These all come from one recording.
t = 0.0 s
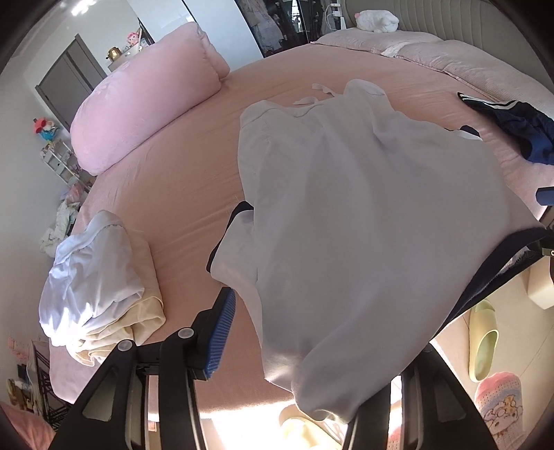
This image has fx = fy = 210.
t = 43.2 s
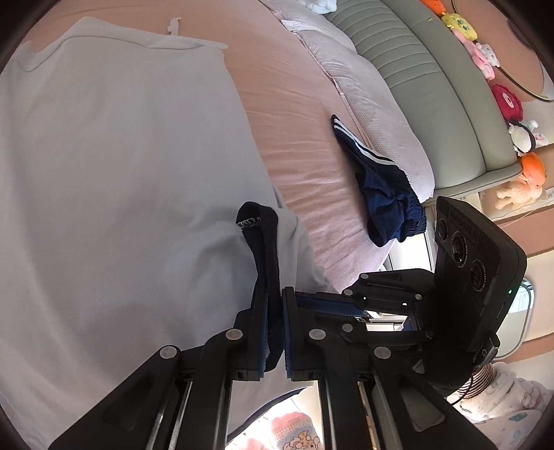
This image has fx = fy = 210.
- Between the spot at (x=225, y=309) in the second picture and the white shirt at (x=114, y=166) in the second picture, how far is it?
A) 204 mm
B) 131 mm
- B)
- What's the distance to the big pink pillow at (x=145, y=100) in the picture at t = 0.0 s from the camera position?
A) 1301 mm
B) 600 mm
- B)
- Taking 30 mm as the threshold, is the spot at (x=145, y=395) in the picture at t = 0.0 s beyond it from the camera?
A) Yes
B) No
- A)
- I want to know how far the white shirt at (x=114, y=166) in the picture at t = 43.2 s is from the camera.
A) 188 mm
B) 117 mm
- B)
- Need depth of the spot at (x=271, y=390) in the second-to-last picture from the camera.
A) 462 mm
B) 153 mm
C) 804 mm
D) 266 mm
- B)
